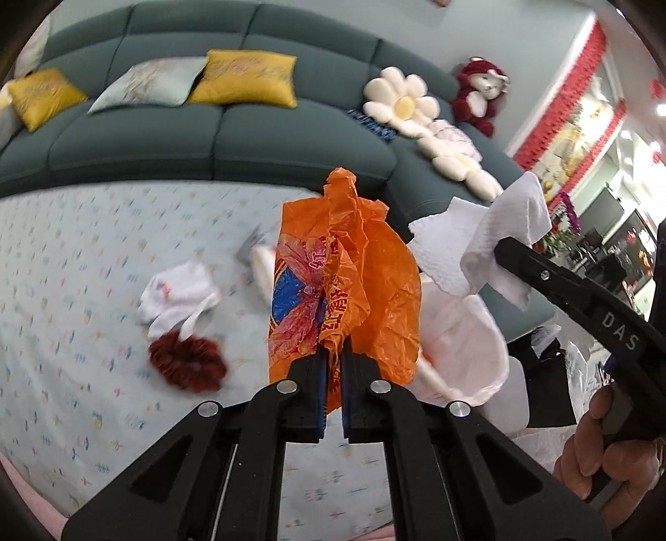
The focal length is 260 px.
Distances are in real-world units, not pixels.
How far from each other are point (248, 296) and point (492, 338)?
17.70 inches

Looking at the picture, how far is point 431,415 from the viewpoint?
0.072m

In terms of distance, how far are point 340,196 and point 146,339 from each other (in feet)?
0.900

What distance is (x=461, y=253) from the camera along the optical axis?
14.0 centimetres

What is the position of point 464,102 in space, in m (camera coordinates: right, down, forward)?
(0.908, -1.170, 1.328)

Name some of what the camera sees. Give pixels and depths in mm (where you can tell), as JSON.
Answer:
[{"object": "counter", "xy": [83, 258]}, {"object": "paper towel", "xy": [483, 250], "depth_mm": 129}, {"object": "white crumpled bag", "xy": [179, 291], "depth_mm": 275}, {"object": "orange plastic bag", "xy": [354, 275], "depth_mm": 131}, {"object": "dark red scrunchie", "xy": [187, 362], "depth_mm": 232}]

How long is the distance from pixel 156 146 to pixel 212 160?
0.679 ft

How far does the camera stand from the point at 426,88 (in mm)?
1241

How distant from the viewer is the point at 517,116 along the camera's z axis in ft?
4.004

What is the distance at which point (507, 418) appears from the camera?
1.760ft

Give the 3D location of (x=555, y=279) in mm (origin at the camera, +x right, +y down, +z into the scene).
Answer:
(110, 4, 93)

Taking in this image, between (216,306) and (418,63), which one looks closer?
(216,306)

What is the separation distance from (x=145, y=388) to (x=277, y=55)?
1.319 m

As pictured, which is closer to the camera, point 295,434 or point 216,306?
point 295,434

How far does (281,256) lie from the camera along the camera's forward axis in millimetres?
156

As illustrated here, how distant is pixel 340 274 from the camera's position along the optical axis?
130 mm

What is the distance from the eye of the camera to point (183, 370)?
221 millimetres
